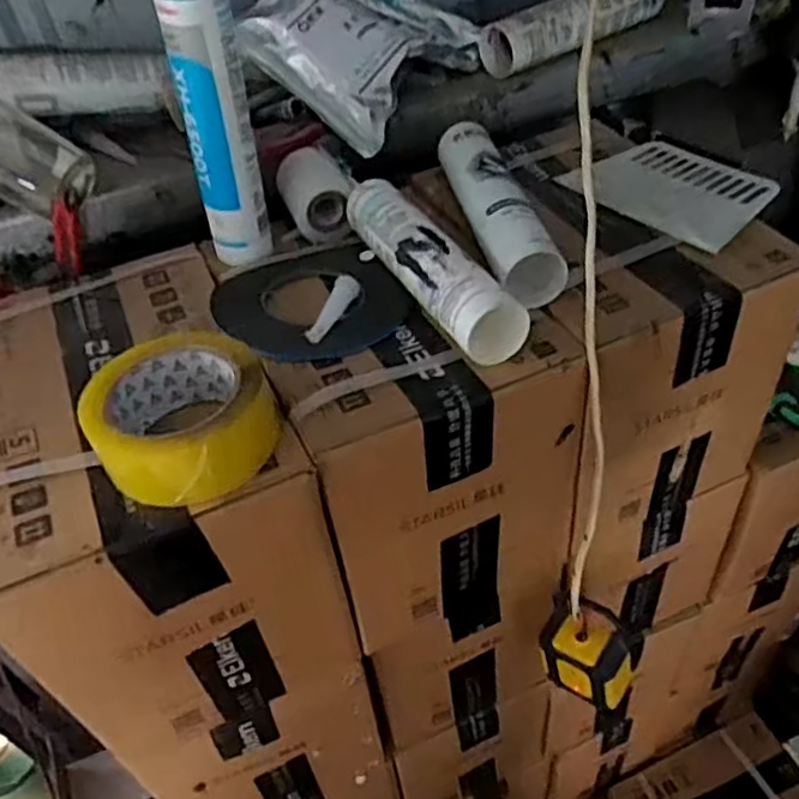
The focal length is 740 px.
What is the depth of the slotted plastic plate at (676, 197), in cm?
64.3
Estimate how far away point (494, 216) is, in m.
0.57
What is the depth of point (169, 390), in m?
0.43
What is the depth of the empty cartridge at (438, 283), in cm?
56.2
